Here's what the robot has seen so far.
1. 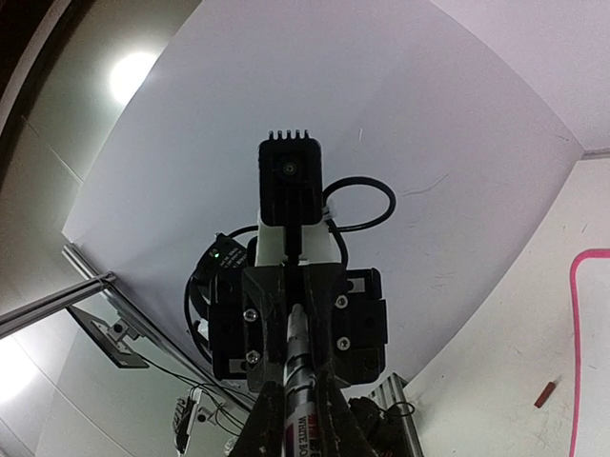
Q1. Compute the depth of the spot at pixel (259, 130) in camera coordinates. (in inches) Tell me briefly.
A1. That's 27.2 in.

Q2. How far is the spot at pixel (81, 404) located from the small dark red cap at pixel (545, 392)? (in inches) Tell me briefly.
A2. Roughly 73.6 in in a straight line.

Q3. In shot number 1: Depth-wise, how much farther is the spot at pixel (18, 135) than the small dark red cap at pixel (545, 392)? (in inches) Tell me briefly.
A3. Roughly 31.2 in farther from the camera.

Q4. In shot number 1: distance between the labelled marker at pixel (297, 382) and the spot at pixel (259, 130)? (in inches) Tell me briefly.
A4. Straight line: 26.1 in.

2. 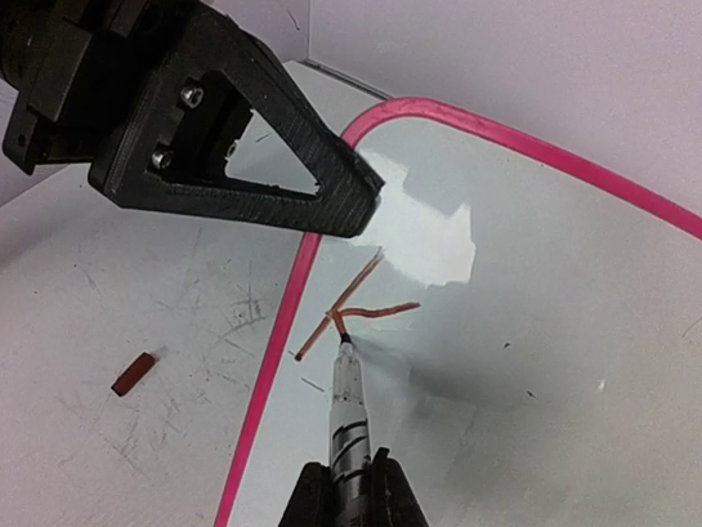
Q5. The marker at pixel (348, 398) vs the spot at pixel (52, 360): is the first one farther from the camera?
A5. no

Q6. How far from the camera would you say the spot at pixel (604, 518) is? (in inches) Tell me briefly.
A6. 4.9 in from the camera.

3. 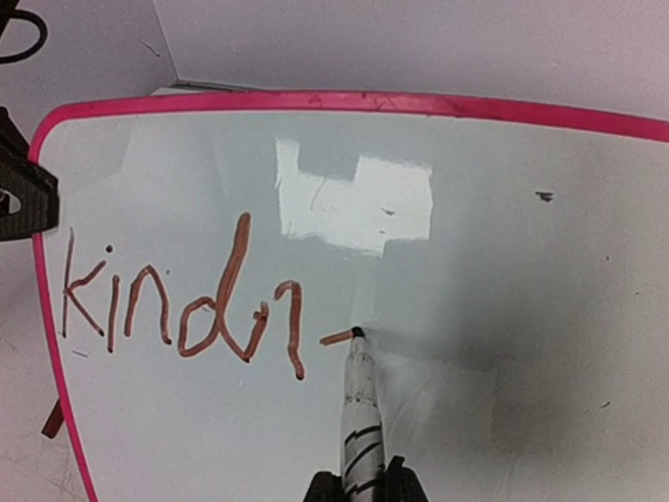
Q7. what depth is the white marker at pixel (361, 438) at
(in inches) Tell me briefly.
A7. 4.0 in or so.

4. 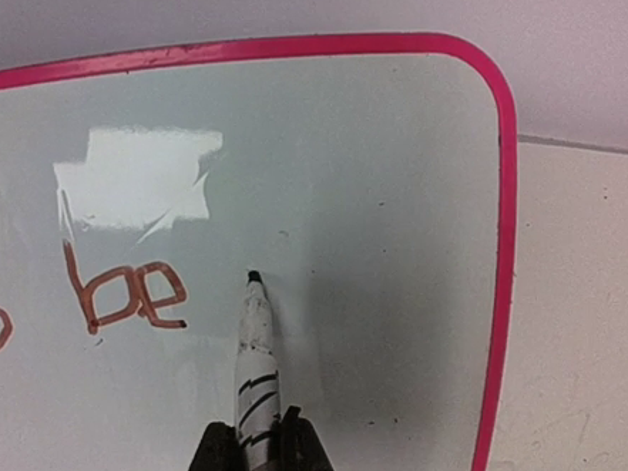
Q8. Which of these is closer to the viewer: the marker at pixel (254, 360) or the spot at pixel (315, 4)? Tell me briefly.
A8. That's the marker at pixel (254, 360).

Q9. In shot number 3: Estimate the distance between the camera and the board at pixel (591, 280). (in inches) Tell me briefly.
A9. Somewhere near 4.7 in.

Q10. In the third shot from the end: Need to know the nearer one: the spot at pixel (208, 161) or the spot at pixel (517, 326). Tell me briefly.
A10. The spot at pixel (517, 326) is nearer.

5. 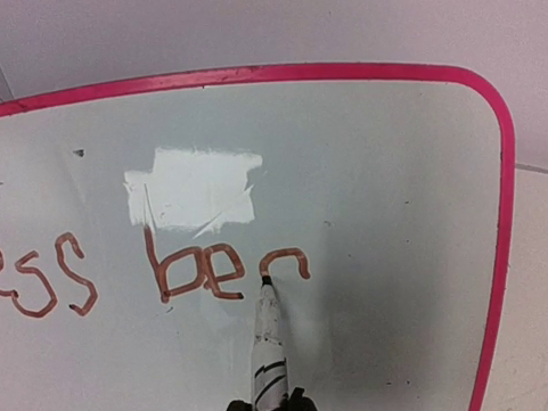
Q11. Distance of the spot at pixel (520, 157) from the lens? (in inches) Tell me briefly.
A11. Depth: 19.0 in.

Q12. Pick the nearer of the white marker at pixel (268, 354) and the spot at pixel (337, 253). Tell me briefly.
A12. The white marker at pixel (268, 354) is nearer the lens.

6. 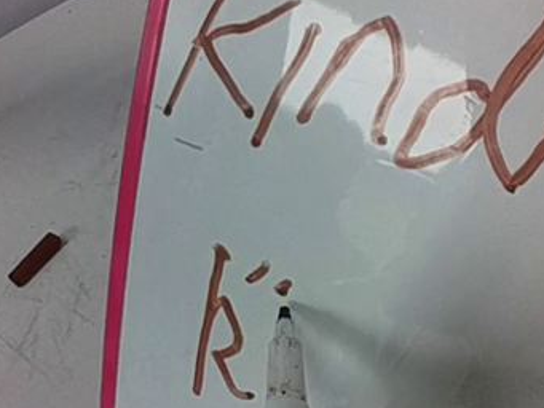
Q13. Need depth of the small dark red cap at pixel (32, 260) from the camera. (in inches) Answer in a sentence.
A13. The small dark red cap at pixel (32, 260) sits about 13.2 in away.

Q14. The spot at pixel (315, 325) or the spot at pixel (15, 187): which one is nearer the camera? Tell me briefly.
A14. Should be the spot at pixel (315, 325).

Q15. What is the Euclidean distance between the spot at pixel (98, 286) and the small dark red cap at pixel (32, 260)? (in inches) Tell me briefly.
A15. About 2.0 in, straight-line.

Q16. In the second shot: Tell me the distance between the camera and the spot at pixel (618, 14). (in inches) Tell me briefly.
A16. About 14.7 in from the camera.

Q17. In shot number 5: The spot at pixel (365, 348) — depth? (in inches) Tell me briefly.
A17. 5.5 in from the camera.

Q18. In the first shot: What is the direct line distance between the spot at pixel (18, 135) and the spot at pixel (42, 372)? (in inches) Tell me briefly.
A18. 48.7 in or so.

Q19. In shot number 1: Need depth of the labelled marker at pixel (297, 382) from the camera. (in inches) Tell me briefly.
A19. About 3.5 in.

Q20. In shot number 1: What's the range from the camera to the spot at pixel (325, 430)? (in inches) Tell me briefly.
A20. 2.7 in, roughly.

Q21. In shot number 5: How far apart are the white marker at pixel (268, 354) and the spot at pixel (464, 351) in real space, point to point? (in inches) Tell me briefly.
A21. Looks like 3.4 in.

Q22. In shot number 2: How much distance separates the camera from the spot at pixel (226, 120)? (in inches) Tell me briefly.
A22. That's 5.7 in.

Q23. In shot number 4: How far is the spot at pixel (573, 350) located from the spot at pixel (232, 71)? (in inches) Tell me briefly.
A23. Looks like 12.9 in.

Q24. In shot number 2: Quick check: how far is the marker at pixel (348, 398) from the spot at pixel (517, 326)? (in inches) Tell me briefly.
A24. Roughly 2.1 in in a straight line.

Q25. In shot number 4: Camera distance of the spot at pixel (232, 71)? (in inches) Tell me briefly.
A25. About 5.0 in.

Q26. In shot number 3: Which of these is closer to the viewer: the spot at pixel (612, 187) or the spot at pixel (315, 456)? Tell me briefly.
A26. The spot at pixel (612, 187) is closer to the camera.

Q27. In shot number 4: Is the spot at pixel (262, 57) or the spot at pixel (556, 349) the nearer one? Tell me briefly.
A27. Should be the spot at pixel (262, 57).

